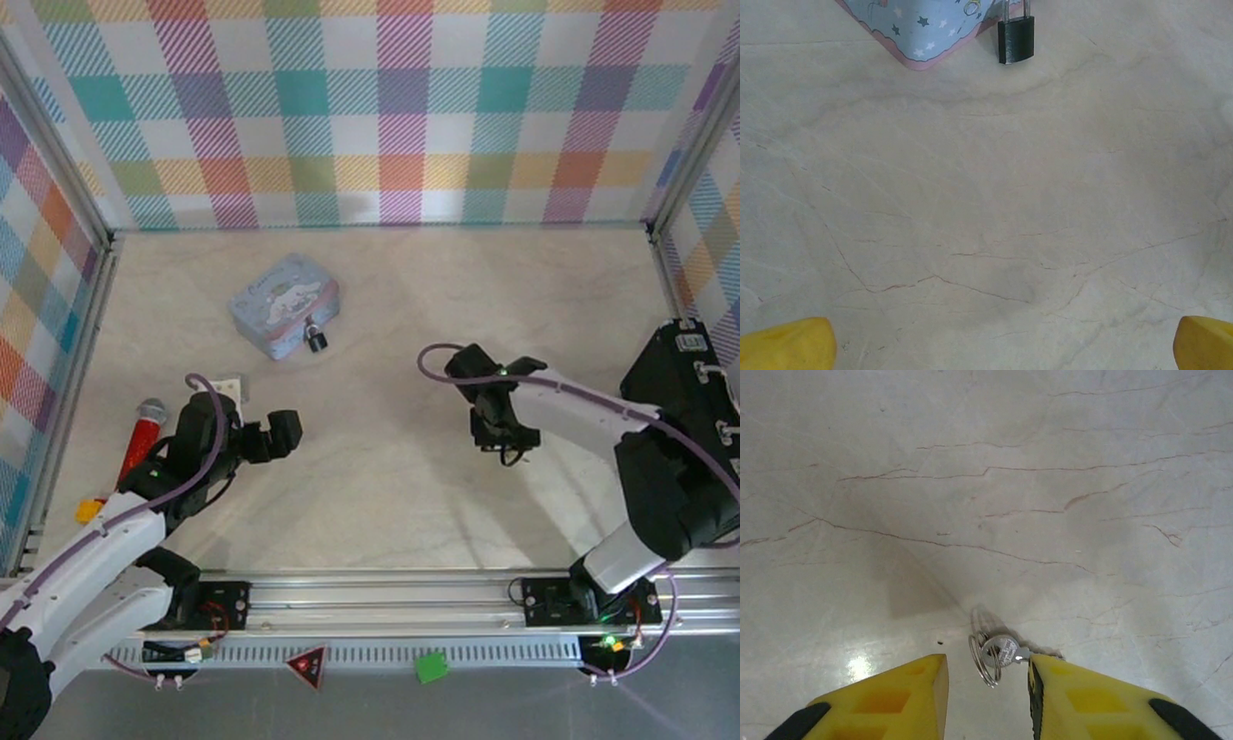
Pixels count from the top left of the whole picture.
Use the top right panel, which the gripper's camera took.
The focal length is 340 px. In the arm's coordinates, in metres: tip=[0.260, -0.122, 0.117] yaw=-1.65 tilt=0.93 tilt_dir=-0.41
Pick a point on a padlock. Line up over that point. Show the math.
Padlock: pixel (1015, 39)
Where the gripper would land: (929, 344)
Offset right in the image ≈ 0.042 m
Offset up in the image ≈ 0.207 m
Image right, in the arm's axes = (cos(yaw), sin(yaw)) = (cos(-1.65), sin(-1.65)) = (-0.079, -0.997)
Image up, in the arm's axes = (-sin(yaw), cos(yaw)) = (0.997, -0.079)
Move = offset right * image right + offset up * image up = 0.042 * (-0.079, -0.997) + 0.207 * (0.997, -0.079) = (0.203, -0.058) m
Goal = tip + move = (0.260, -0.122) + (0.203, -0.058) = (0.463, -0.180) m
Distance to move = sqrt(0.203^2 + (-0.058)^2) = 0.211 m
Lined up before the move (within 0.02 m)? 0.211 >= 0.02, so no
